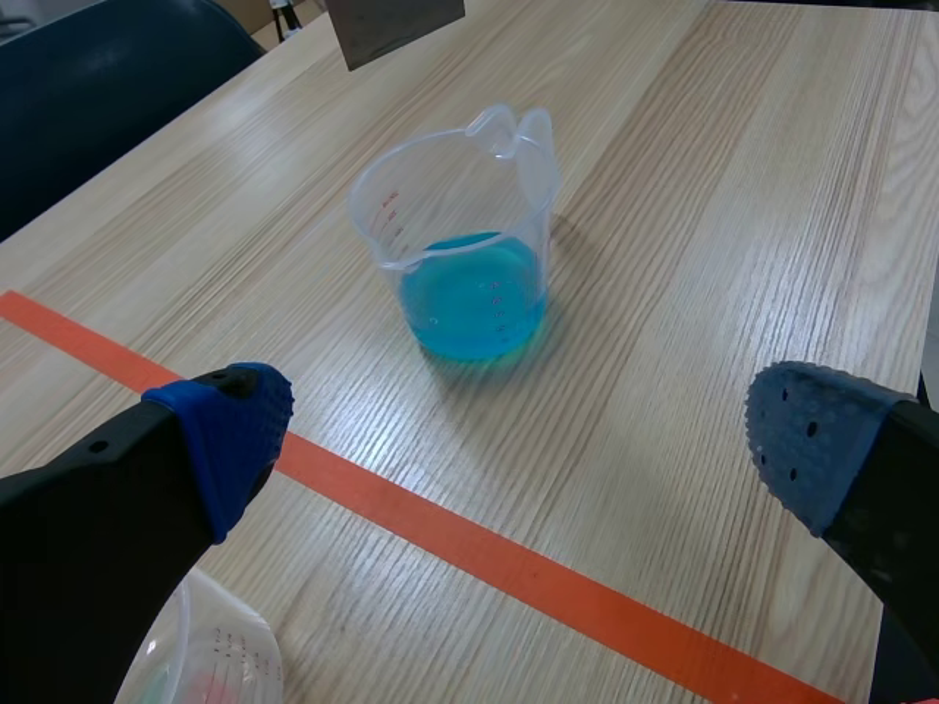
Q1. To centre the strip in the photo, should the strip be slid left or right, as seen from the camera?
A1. left

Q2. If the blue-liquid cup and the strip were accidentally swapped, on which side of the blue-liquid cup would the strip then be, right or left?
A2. left

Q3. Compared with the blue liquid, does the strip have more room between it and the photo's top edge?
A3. yes

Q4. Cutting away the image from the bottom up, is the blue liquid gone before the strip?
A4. no

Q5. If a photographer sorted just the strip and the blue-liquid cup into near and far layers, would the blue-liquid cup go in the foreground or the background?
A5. the background

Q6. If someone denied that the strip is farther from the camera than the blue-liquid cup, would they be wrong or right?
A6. right

